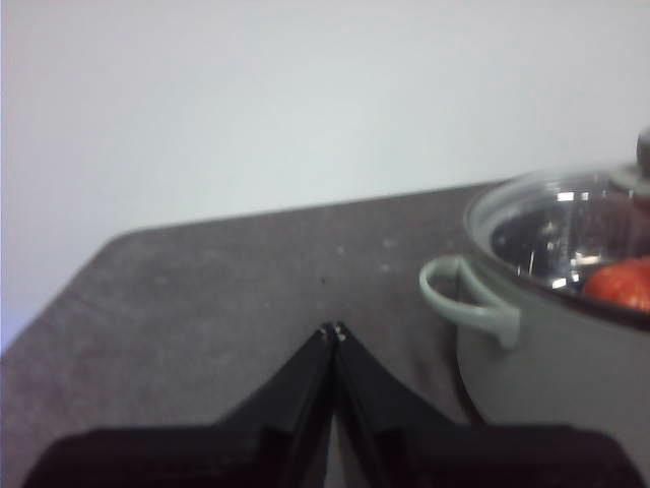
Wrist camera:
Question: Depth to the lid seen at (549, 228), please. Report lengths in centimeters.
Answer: about 36.9 cm

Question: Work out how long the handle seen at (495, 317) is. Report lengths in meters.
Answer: about 0.076 m

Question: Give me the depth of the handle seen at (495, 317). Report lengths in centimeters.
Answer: about 25.1 cm

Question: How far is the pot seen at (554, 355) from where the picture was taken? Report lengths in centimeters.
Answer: about 23.6 cm

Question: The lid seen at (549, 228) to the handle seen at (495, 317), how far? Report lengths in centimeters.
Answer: about 15.4 cm

